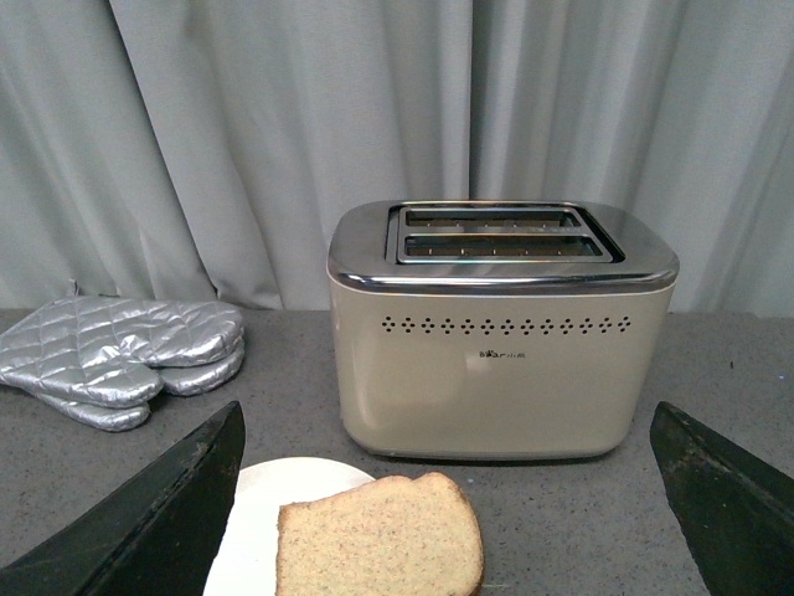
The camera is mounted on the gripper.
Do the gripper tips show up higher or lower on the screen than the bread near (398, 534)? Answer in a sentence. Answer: The gripper tips are higher in the camera image.
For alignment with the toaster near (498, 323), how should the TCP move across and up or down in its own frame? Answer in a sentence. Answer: The sideways and vertical offset from the gripper's axis to the toaster near (498, 323) is 5.9 cm right and 10.9 cm down.
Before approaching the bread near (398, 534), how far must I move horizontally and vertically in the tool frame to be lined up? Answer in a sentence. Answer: The in-plane displacement from the gripper axis to the bread near (398, 534) amounts to 0.8 cm left and 23.2 cm down.
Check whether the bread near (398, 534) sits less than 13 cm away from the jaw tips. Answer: no
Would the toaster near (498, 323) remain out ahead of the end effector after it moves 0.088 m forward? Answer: yes
